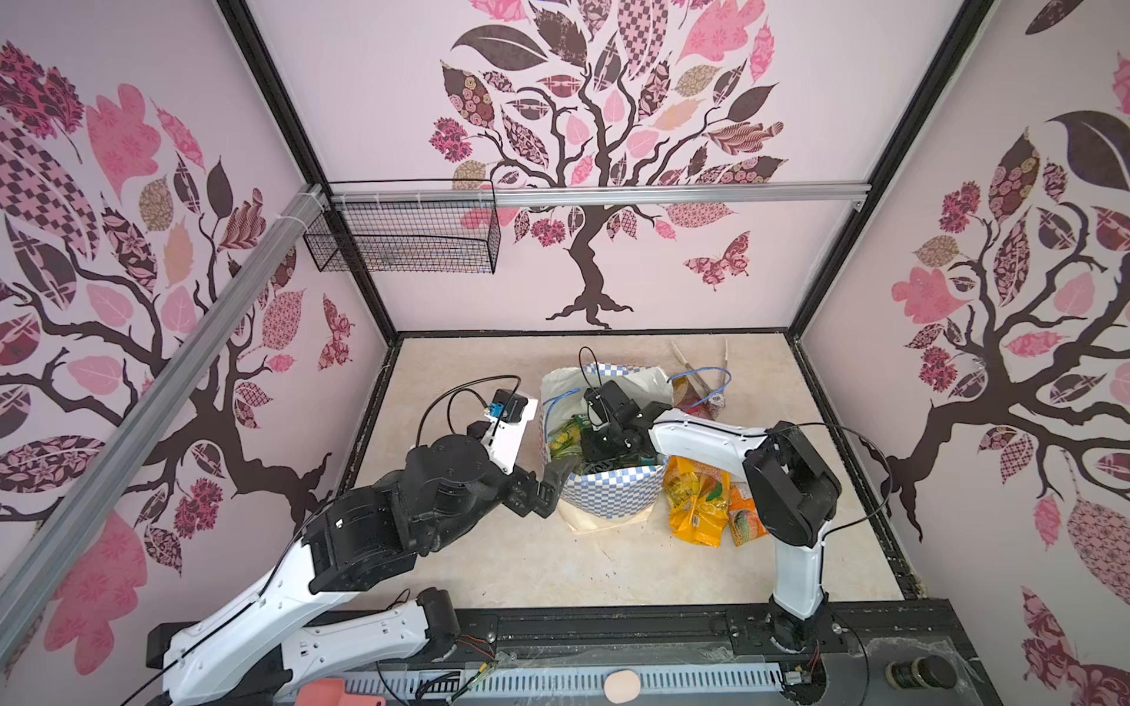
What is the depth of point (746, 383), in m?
1.117
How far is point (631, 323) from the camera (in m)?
1.261
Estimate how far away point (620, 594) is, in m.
0.808
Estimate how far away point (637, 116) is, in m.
0.839
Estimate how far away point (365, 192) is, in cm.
93.0
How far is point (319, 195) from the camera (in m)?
0.879
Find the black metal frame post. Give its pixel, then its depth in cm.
(279, 94), 76.8 cm
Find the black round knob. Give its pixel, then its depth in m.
(933, 670), 0.637 m
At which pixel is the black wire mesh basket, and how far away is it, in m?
(415, 222), 0.957 m
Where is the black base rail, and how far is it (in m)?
(841, 669), 0.726 m
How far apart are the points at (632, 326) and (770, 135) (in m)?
0.567
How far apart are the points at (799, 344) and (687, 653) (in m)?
0.903
